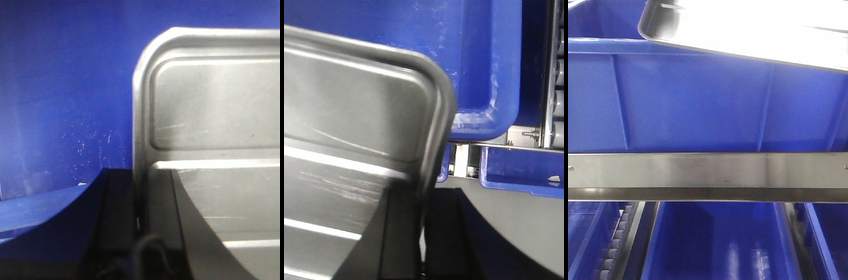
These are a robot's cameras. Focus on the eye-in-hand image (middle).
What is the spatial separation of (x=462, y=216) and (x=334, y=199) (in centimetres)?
8.0

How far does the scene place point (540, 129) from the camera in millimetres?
317

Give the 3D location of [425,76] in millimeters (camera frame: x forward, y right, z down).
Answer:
(109, 1, -24)

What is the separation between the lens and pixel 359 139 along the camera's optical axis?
5.15 inches

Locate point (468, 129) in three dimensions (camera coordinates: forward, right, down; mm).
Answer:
(160, 25, -6)

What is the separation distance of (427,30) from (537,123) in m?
0.157

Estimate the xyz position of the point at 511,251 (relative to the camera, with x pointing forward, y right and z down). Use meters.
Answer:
(0.073, 0.022, 0.027)

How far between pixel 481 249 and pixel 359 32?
286mm

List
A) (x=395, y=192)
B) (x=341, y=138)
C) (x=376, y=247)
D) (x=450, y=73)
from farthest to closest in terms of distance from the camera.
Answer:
(x=450, y=73) > (x=341, y=138) > (x=395, y=192) > (x=376, y=247)

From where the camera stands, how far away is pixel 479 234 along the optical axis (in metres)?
0.081

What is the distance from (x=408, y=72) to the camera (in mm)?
110

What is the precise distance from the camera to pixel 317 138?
0.134 meters

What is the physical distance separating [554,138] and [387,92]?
25.7cm

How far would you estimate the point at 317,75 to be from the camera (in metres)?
0.117

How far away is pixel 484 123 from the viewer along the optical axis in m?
0.159

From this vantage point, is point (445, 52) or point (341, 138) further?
point (445, 52)

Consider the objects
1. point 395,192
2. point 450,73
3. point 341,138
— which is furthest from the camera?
point 450,73

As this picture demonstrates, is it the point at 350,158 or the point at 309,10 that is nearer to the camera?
the point at 350,158

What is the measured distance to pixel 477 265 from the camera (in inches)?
2.66

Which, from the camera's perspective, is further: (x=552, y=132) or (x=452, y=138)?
(x=552, y=132)

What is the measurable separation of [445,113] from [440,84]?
0.011m

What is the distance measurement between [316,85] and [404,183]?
5.5 centimetres

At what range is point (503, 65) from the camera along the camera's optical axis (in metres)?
0.164
